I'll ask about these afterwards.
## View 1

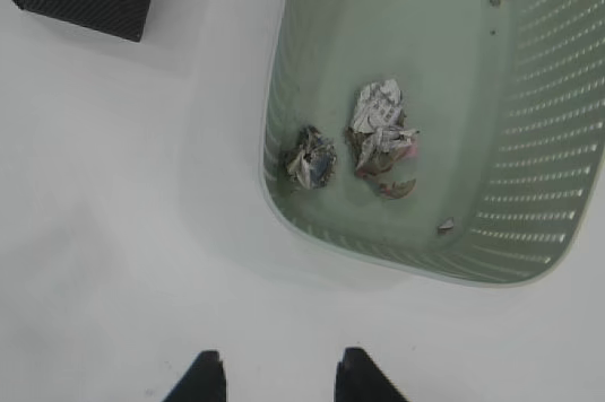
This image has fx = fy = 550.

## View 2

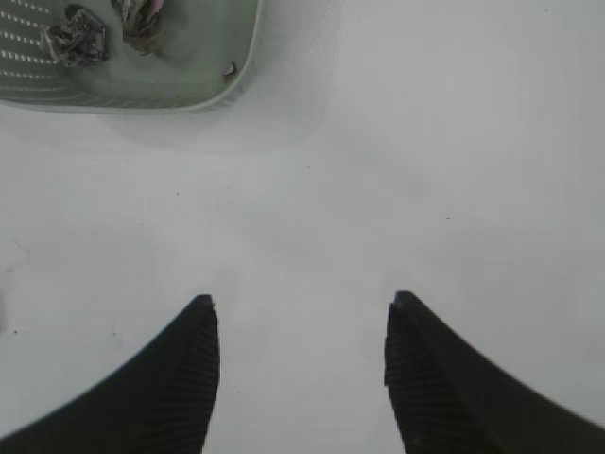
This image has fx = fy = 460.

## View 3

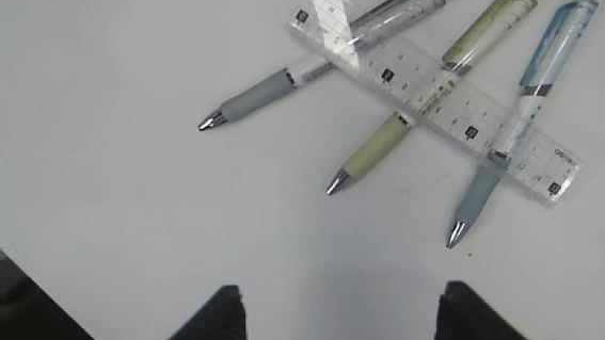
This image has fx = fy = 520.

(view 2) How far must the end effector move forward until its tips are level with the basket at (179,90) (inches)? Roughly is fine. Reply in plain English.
Roughly 8 in ahead of the tips.
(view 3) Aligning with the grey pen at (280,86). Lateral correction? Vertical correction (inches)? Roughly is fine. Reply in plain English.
Translate 1 in left and 0 in up.
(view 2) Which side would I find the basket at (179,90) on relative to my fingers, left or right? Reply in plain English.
Left!
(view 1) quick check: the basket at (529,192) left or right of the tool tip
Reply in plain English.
Right, that's it.
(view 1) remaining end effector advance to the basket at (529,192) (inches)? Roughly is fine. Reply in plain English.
Approximately 7 in.
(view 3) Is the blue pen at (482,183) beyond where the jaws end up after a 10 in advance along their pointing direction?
No
